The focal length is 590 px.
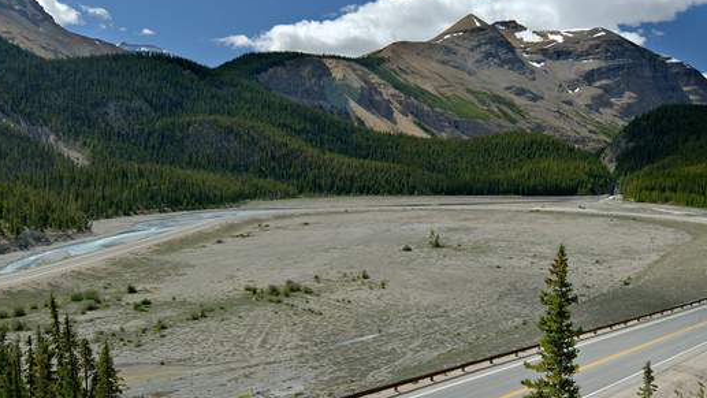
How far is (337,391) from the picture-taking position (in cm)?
3965

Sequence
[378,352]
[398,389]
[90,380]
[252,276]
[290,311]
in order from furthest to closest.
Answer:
[252,276] > [290,311] > [378,352] > [90,380] > [398,389]

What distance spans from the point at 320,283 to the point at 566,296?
57729 mm

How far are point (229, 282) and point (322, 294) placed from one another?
592 inches

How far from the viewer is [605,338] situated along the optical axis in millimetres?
45708

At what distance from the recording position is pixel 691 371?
1446 inches

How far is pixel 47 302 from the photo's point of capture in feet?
231

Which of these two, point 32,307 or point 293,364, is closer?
point 293,364

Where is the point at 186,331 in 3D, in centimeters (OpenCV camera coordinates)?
(-1544, 1252, 5656)

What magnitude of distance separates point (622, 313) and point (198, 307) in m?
45.7

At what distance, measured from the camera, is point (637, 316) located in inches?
2200

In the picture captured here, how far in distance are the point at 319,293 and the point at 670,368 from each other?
4135 centimetres

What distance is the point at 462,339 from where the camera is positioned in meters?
51.3

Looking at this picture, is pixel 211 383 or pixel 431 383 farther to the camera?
pixel 211 383

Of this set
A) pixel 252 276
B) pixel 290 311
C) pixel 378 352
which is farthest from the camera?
pixel 252 276

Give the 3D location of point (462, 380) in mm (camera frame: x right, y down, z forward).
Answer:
(6874, 11369, 35764)

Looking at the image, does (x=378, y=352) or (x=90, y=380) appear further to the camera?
(x=378, y=352)

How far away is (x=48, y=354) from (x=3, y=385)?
3.63 metres

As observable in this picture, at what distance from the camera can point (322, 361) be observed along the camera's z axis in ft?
152

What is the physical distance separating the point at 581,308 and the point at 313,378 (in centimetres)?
3380

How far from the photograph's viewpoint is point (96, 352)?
51.7 m

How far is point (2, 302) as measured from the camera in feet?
233

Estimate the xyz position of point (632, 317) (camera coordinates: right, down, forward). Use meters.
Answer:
(27.97, 11.96, 55.91)
